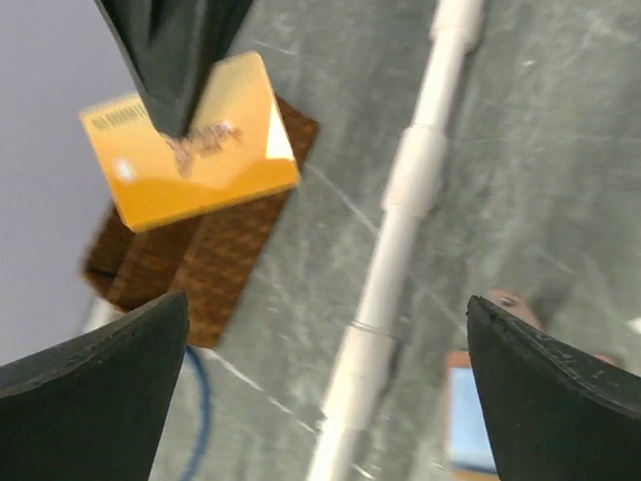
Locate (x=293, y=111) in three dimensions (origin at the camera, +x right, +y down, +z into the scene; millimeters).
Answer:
(-26, -127, 480)

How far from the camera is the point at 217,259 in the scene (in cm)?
46.6

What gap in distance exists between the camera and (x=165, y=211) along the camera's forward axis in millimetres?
215

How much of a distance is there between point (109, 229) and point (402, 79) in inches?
14.79

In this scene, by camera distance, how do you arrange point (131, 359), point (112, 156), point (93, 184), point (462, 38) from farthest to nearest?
1. point (93, 184)
2. point (462, 38)
3. point (112, 156)
4. point (131, 359)

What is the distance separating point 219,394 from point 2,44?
444 millimetres

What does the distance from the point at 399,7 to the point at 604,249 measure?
324mm

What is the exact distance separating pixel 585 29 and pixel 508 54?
0.058 metres

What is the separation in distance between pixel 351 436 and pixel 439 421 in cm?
6.5

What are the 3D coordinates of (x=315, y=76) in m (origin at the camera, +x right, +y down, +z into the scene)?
(-0.005, -0.180, 0.538)

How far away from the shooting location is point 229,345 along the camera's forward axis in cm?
48.9

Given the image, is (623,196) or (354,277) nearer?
(623,196)

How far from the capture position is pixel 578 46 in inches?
13.87

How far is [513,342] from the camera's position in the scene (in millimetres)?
105

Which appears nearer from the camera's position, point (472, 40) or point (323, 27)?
point (472, 40)

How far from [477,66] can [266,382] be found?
1.098 feet

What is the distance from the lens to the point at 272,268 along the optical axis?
48.4cm

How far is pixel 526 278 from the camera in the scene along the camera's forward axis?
324mm

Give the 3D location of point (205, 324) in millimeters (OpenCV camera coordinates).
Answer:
(-112, 83, 479)

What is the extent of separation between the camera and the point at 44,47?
1.872 ft

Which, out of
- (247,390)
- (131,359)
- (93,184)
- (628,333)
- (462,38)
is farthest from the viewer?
(93,184)

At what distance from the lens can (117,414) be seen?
0.105 m

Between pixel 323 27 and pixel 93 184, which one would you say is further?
pixel 93 184
